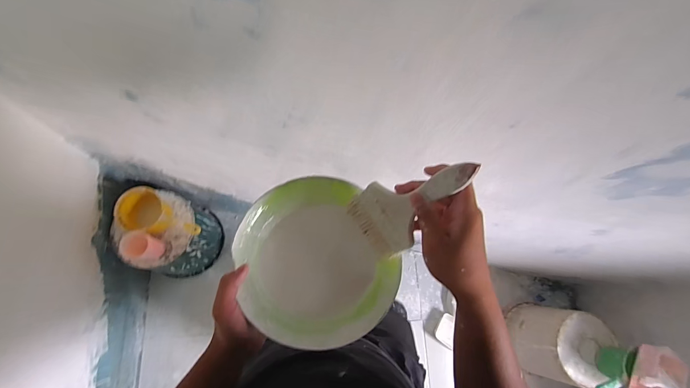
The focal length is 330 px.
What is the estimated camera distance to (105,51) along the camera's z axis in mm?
558

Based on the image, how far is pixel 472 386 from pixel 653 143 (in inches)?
16.19

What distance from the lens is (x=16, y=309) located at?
2.652 feet

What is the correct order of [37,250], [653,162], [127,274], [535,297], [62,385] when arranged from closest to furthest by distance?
1. [653,162]
2. [37,250]
3. [62,385]
4. [127,274]
5. [535,297]

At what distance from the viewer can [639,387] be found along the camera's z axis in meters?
1.090

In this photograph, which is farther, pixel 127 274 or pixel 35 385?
pixel 127 274

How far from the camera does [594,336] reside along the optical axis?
1.284 metres

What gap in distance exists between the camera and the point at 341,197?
46.9cm

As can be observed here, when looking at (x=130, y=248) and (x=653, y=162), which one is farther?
(x=130, y=248)

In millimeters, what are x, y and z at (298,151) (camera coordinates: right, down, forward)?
(-103, -94, 730)

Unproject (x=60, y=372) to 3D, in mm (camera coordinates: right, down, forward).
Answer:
(-822, 518, 962)

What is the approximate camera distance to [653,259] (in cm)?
115.9

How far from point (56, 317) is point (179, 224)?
0.391 metres

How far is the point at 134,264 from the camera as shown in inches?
44.80

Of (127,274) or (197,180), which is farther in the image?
(127,274)

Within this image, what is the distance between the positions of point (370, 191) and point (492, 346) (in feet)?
0.730

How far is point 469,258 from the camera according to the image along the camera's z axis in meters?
0.348

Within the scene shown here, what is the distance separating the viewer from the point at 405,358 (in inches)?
25.92

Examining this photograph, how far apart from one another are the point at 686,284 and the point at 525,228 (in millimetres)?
592

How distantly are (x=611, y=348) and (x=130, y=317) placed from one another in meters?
1.911

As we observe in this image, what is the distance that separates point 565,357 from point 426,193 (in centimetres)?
130.5

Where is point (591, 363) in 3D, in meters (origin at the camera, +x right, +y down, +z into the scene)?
(0.933, 0.643, 1.232)

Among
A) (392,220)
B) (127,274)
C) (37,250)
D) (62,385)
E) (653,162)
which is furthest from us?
(127,274)
